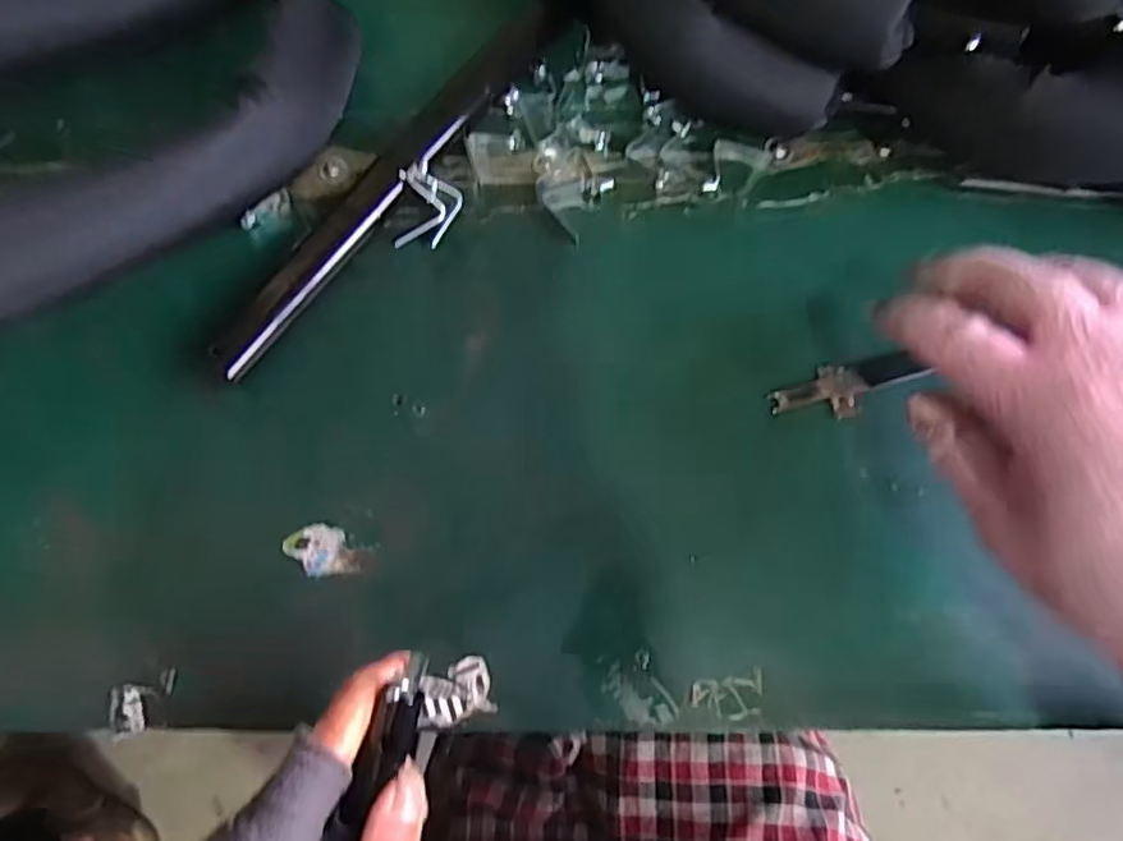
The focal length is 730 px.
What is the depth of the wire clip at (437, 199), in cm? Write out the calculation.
Opposite edges: (430, 173), (431, 248)
True span ~ 3.7 cm
Apparent span = sqrt((431 - 430)**2 + (248 - 173)**2) = 75 px
Distance = focal length * true span / apparent span = 730 * 3.7 / 75 = 36.0 cm
